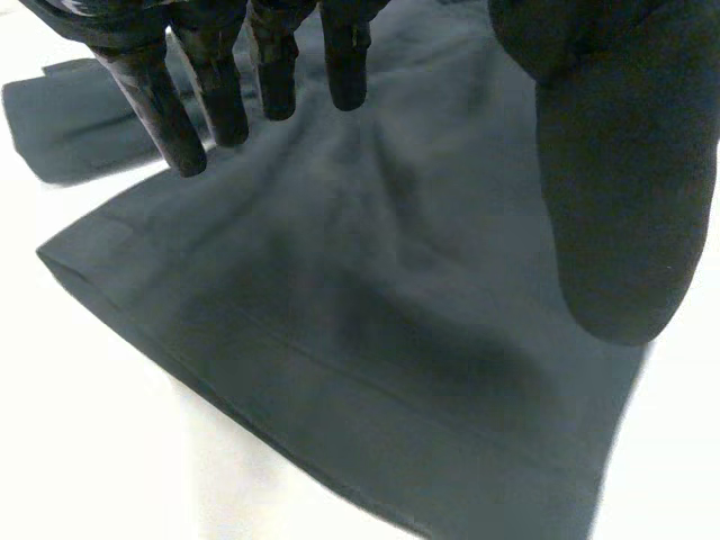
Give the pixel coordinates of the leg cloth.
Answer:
[372, 338]

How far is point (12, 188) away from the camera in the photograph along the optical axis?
0.929 feet

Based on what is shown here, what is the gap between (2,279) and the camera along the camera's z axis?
23.5 centimetres
